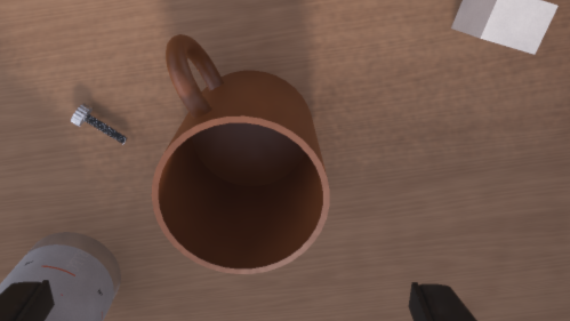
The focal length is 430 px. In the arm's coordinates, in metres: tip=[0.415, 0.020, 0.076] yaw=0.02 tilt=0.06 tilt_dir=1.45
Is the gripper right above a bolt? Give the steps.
Bolt: pixel (95, 122)
Going straight down, the gripper lands at: (253, 122)
Offset right in the image ≈ -0.105 m
Offset up in the image ≈ -0.028 m
Image right, in the arm's axes = (cos(yaw), sin(yaw)) = (cos(0.02), sin(0.02)) = (1.000, 0.020)
Image up, in the arm's axes = (-sin(yaw), cos(yaw)) = (-0.020, 1.000)
Move = offset right × image right + offset up × image up = -0.105 × (1.000, 0.020) + (-0.028) × (-0.020, 1.000) = (-0.104, -0.030) m
Goal = tip + move = (0.415, 0.020) + (-0.104, -0.030) = (0.311, -0.010) m
Distance to move = √((-0.104)² + (-0.030)²) = 0.108 m
Lined up (within 0.02 m)? 0.108 ≥ 0.02, so no
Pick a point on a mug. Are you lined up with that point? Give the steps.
Mug: pixel (239, 169)
Going straight down, the gripper lands at: (253, 122)
Offset right in the image ≈ -0.015 m
Offset up in the image ≈ -0.064 m
Image right, in the arm's axes = (cos(yaw), sin(yaw)) = (cos(0.02), sin(0.02)) = (1.000, 0.020)
Image up, in the arm's axes = (-sin(yaw), cos(yaw)) = (-0.020, 1.000)
Move = offset right × image right + offset up × image up = -0.015 × (1.000, 0.020) + (-0.064) × (-0.020, 1.000) = (-0.014, -0.064) m
Goal = tip + move = (0.415, 0.020) + (-0.014, -0.064) = (0.401, -0.044) m
Distance to move = √((-0.014)² + (-0.064)²) = 0.066 m
Lined up (within 0.02 m)? 0.066 ≥ 0.02, so no
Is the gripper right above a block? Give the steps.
Block: pixel (504, 17)
Going straight down, the gripper lands at: (253, 122)
Offset right in the image ≈ 0.128 m
Offset up in the image ≈ 0.038 m
Image right, in the arm's axes = (cos(yaw), sin(yaw)) = (cos(0.02), sin(0.02)) = (1.000, 0.020)
Image up, in the arm's axes = (-sin(yaw), cos(yaw)) = (-0.020, 1.000)
Move = offset right × image right + offset up × image up = 0.128 × (1.000, 0.020) + 0.038 × (-0.020, 1.000) = (0.127, 0.041) m
Goal = tip + move = (0.415, 0.020) + (0.127, 0.041) = (0.542, 0.061) m
Distance to move = √(0.127² + 0.041²) = 0.133 m
Lined up (within 0.02 m)? 0.133 ≥ 0.02, so no
